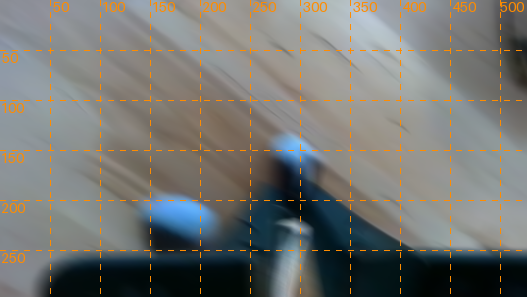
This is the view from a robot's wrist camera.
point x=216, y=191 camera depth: 4.1 inches
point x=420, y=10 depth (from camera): 4.0 inches
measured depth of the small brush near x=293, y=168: 3.7 inches
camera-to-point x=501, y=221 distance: 4.6 inches
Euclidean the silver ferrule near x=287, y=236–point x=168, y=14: 3.4 inches
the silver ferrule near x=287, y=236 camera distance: 3.8 inches
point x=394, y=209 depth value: 4.3 inches
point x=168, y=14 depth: 3.7 inches
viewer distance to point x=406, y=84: 4.1 inches
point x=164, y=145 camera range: 3.9 inches
